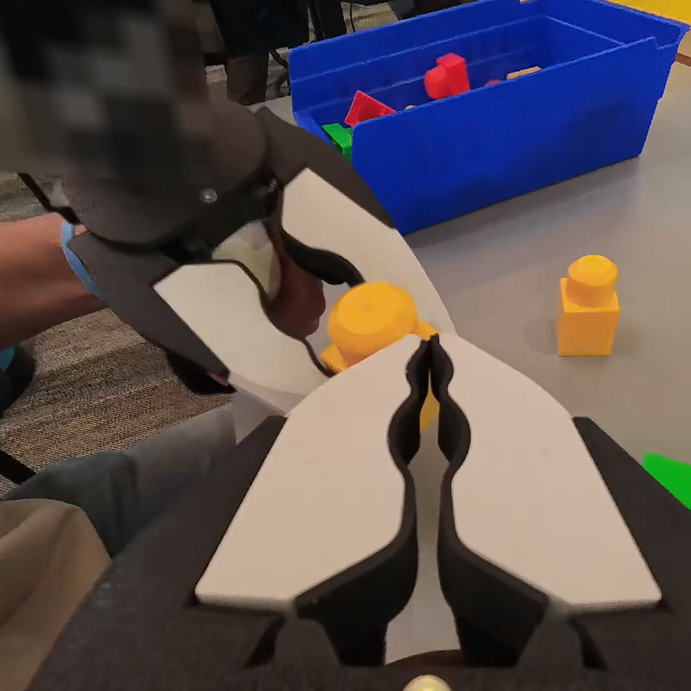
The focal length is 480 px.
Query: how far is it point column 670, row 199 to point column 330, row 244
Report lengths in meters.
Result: about 0.34 m
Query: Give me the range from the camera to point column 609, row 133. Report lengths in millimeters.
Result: about 397 mm
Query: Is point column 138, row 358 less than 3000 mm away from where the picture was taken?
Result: yes
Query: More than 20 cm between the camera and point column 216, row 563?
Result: no
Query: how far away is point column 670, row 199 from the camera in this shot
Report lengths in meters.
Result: about 0.37 m
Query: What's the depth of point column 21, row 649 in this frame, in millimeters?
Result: about 318 mm
